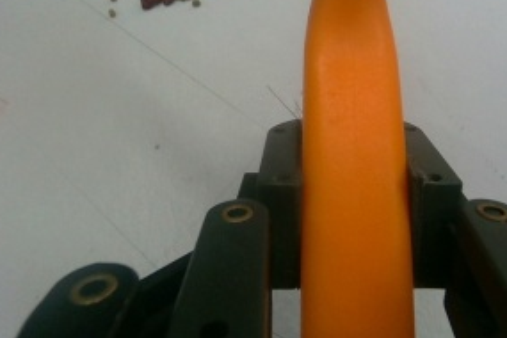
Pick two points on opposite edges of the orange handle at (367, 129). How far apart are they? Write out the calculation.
Physical span ≈ 2.2 cm
Endpoints: (305, 131), (403, 128)
Apparent span = √((403 - 305)² + (131 - 128)²) = 98 px
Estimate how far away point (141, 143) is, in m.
0.226
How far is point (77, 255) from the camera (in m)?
0.194
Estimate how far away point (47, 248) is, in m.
0.196
